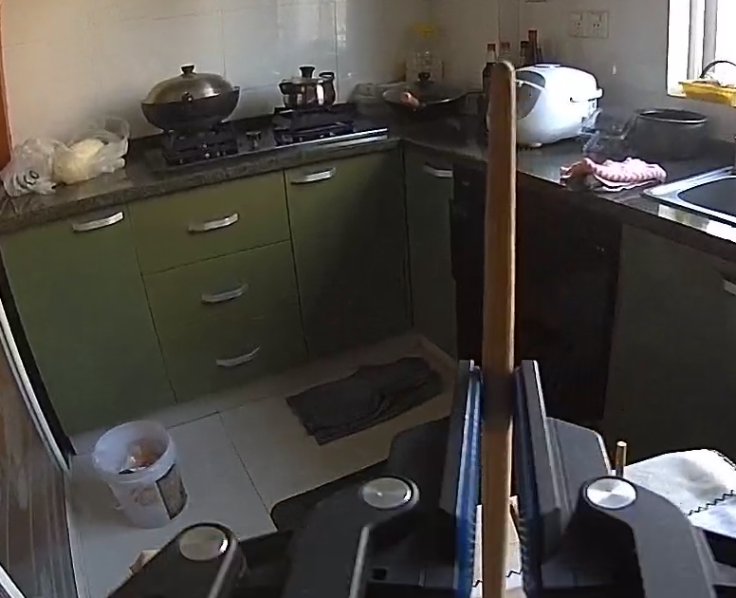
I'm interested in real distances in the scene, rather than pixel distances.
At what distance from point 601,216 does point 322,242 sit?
93.4 centimetres

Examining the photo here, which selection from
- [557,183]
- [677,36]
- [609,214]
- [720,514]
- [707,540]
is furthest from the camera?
[677,36]

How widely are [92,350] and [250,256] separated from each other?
0.572m

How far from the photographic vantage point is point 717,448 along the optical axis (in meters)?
0.997

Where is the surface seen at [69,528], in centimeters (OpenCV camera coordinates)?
(-84.5, 63.1, 137.0)

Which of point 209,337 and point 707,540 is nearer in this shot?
point 707,540

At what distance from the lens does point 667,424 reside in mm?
1117

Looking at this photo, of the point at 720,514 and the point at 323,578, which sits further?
the point at 720,514

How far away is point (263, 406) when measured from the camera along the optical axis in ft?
6.288

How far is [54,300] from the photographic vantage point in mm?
1502

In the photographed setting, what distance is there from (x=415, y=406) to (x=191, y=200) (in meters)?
0.920

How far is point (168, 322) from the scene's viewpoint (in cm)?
169.1

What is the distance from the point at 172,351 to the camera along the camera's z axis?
1.734 m

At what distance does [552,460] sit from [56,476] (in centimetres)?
175.0

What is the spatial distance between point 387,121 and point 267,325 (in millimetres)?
784

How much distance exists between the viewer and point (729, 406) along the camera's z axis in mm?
944

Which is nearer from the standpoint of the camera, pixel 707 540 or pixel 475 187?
pixel 707 540

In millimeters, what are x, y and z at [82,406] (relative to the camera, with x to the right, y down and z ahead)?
(-911, 349, 1664)

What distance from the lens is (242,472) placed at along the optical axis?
5.421 ft

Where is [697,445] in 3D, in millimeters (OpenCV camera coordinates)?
(664, 324, 1049)

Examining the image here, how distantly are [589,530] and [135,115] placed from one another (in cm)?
212.3

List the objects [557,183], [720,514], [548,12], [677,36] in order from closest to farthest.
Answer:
1. [720,514]
2. [557,183]
3. [677,36]
4. [548,12]

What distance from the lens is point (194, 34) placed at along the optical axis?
1882 millimetres
